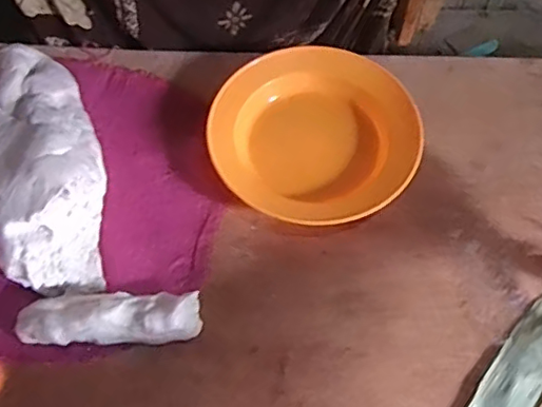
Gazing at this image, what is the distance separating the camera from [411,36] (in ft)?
2.716

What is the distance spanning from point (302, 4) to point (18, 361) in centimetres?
48.6

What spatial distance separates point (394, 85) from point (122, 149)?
304mm

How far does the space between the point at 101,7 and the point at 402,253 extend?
0.442 meters

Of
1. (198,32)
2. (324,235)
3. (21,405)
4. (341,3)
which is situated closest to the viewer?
(21,405)

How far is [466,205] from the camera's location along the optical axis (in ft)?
2.088

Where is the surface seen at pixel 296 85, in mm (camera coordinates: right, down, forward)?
(28, -131, 677)

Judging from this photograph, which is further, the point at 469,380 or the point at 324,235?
the point at 324,235

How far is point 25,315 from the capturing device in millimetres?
546

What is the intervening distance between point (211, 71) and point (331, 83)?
0.148 m

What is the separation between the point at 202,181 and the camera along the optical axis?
0.646 meters

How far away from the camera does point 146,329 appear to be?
1.758ft

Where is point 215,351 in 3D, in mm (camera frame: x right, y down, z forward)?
(-52, 138, 568)

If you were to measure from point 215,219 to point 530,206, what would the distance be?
1.057ft

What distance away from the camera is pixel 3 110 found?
0.596 metres

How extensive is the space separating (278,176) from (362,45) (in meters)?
0.206

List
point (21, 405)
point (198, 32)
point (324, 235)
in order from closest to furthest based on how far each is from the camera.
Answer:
point (21, 405), point (324, 235), point (198, 32)

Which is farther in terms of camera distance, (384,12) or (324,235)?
(384,12)

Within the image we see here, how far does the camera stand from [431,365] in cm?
56.2

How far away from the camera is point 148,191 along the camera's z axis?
2.109 feet

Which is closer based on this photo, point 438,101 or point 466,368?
point 466,368

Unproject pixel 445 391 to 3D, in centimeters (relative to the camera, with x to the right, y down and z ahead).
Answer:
(15.3, 16.6, 55.2)

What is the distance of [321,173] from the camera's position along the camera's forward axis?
657mm
